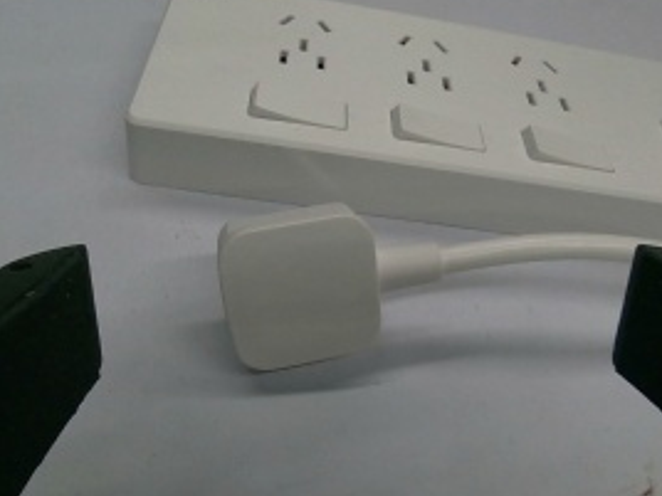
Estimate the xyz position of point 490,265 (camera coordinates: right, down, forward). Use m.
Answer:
(0.041, 0.005, 0.139)

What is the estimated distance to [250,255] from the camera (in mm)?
119

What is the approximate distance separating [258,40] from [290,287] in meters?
0.103

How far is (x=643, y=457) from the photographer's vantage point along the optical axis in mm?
144

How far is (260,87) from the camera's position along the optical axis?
0.165 meters

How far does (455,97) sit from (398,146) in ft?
0.121

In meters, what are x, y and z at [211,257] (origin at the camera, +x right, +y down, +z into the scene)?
(-0.035, 0.003, 0.157)

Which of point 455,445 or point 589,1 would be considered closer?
point 455,445

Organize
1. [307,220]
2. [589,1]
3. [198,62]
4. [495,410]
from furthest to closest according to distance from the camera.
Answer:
[589,1], [198,62], [495,410], [307,220]

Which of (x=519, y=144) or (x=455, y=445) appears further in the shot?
(x=519, y=144)

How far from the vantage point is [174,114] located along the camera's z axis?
15.6 centimetres

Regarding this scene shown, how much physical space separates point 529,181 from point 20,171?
0.517 feet

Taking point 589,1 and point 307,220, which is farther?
point 589,1

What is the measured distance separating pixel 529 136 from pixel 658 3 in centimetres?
23.3

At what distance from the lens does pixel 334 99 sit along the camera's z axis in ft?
0.566

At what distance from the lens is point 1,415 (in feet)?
0.212

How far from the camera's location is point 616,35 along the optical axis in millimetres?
294

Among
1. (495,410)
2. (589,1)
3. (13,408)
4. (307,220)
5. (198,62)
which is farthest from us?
(589,1)

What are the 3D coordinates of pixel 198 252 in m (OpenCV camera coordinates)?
(-0.039, 0.002, 0.158)

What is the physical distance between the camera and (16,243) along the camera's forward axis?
14.8cm

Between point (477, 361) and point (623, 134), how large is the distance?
0.102m

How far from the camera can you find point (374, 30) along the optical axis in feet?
0.666

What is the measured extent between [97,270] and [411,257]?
3.40 inches
